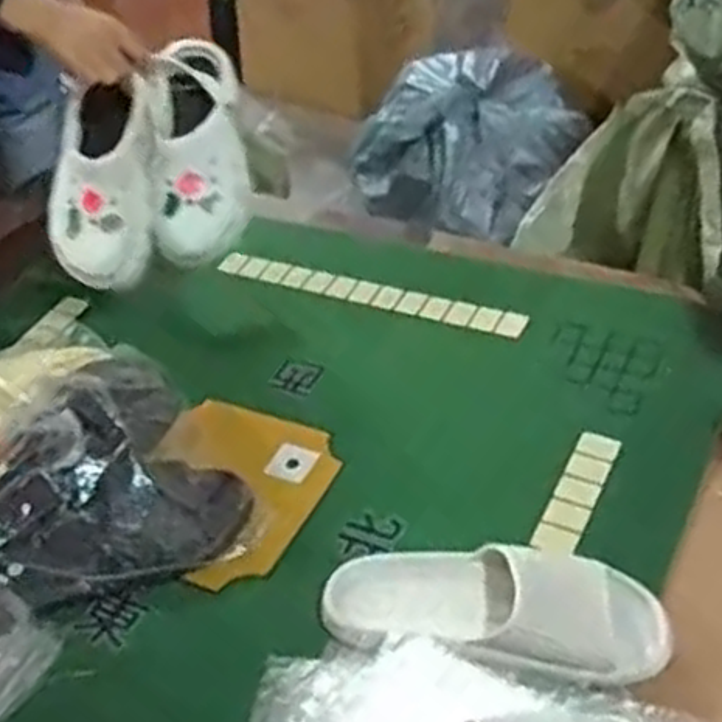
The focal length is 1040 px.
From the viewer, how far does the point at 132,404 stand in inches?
37.91

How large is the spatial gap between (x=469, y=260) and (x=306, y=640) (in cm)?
50.8

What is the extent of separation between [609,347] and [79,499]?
53.7 centimetres

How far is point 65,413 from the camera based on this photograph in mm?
908

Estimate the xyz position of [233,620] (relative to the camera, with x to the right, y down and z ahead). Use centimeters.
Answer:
(-11.2, 22.7, 89.7)

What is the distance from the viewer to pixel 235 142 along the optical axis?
3.725ft

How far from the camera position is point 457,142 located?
2046 mm

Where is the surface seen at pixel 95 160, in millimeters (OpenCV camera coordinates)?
(-283, -213, 1114)

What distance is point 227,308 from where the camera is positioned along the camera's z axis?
118.9cm

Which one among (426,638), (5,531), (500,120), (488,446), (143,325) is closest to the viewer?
(426,638)

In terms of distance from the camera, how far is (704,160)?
43.85 inches

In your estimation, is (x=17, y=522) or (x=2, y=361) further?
(x=2, y=361)

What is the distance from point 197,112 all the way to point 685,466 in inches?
24.67

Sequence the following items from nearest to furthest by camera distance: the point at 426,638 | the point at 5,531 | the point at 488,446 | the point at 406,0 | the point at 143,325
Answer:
the point at 426,638, the point at 5,531, the point at 488,446, the point at 143,325, the point at 406,0

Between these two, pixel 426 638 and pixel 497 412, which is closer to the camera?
pixel 426 638

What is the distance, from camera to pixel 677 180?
1.208 m

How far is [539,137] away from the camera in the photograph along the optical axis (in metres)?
2.036

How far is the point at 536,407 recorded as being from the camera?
3.373 ft

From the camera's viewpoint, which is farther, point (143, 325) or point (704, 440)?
point (143, 325)

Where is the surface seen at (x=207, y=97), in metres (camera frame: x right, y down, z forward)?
(-0.167, -0.285, 1.138)

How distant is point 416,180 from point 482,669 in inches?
59.33

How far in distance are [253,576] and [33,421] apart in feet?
0.778

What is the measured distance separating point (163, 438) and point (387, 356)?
279 millimetres
